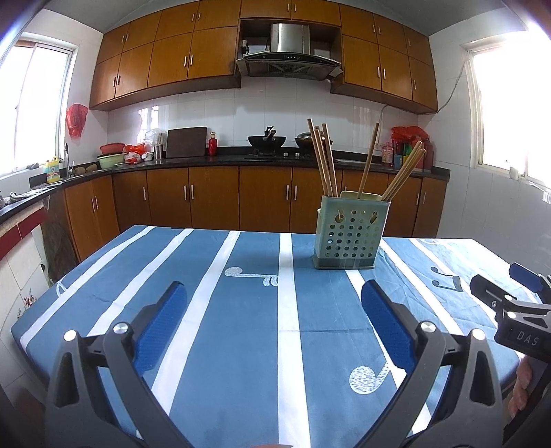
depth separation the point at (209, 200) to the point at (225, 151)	0.4 m.
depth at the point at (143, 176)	1.4 m.
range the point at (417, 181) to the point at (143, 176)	2.3 m.
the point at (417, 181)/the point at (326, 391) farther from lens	The point at (417, 181).
